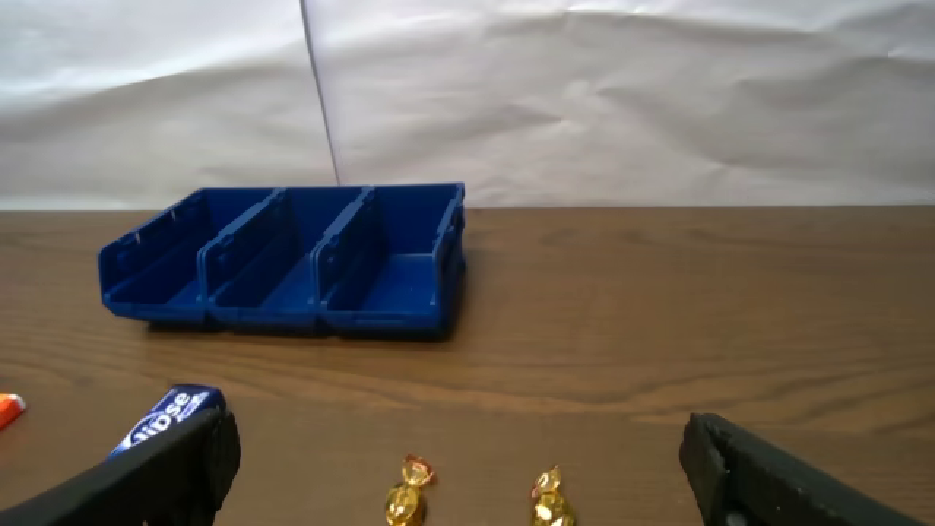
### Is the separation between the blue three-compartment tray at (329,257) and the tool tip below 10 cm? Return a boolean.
False

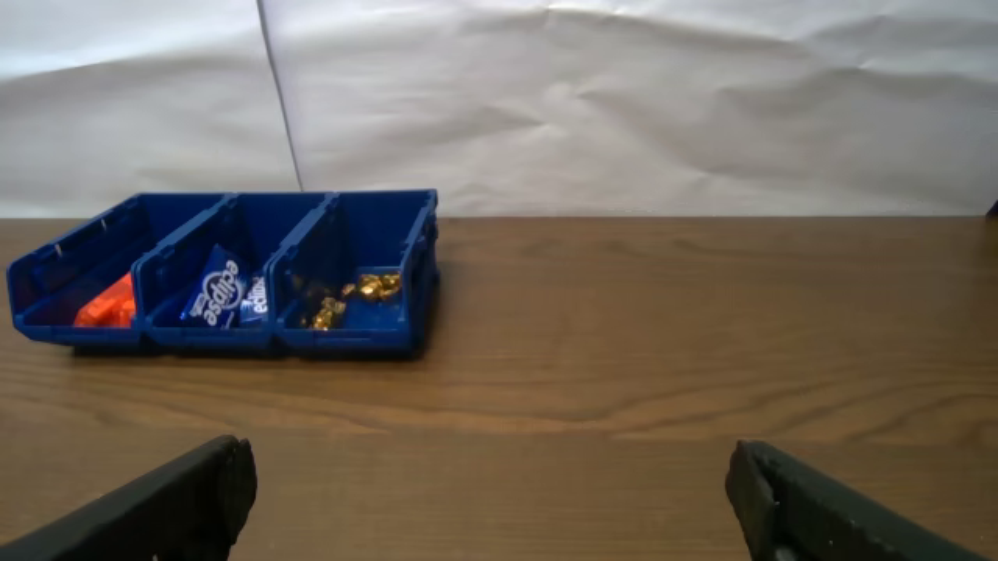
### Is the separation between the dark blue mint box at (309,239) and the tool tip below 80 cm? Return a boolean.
True

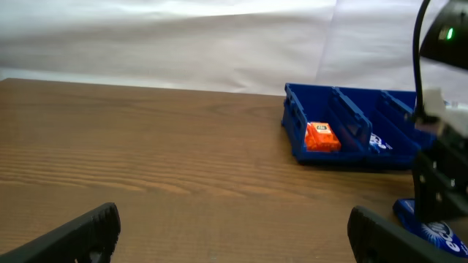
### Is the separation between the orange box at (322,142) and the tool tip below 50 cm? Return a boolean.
True

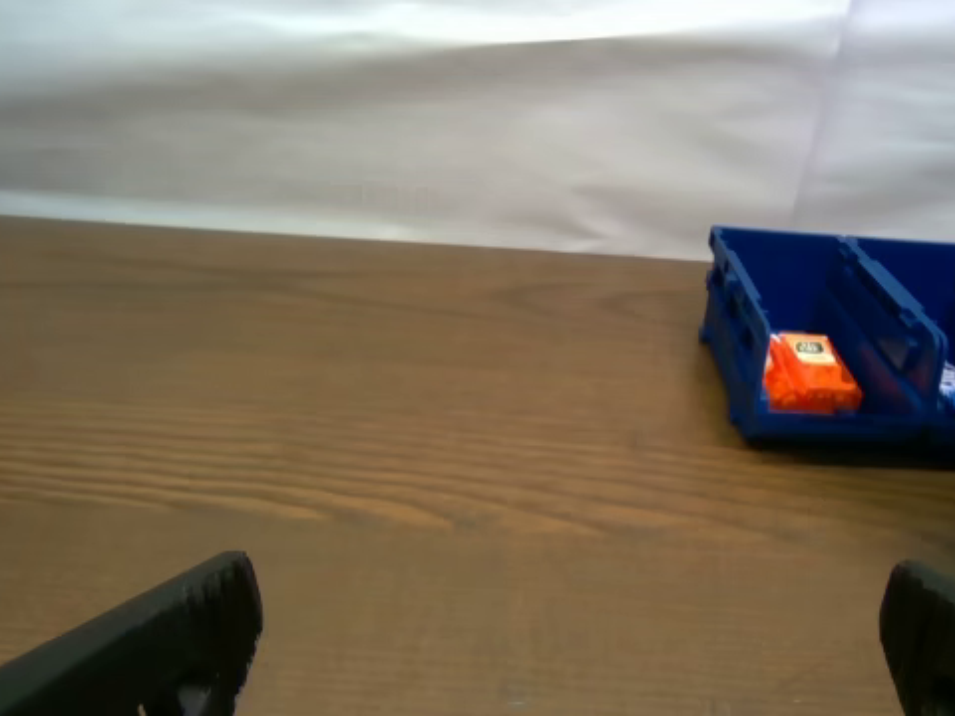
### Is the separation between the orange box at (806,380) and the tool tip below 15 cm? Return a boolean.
False

